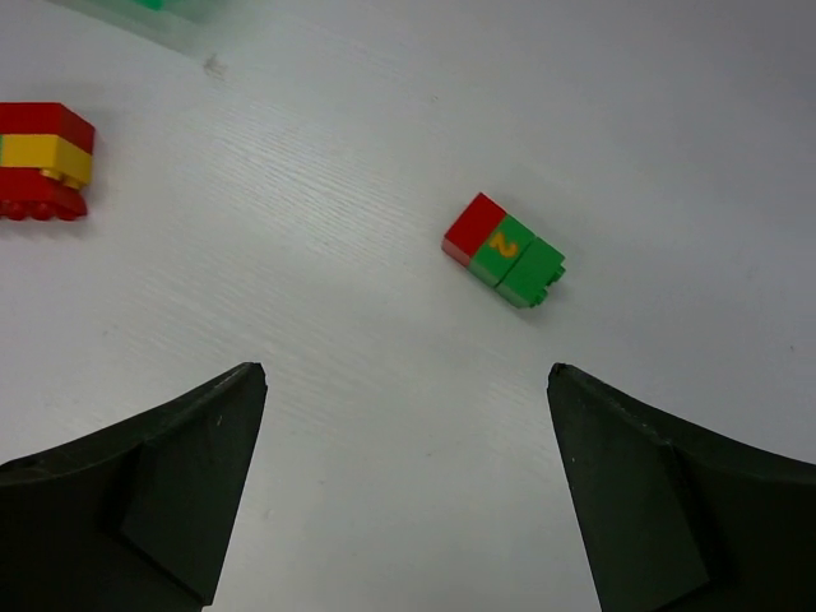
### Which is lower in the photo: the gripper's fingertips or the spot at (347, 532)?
The spot at (347, 532)

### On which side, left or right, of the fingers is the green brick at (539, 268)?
Right

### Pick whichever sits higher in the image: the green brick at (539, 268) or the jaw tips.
The green brick at (539, 268)

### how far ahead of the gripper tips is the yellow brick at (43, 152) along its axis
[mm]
163 mm

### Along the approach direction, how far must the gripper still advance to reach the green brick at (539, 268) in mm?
104 mm

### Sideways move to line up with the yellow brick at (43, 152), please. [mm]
Left 202 mm

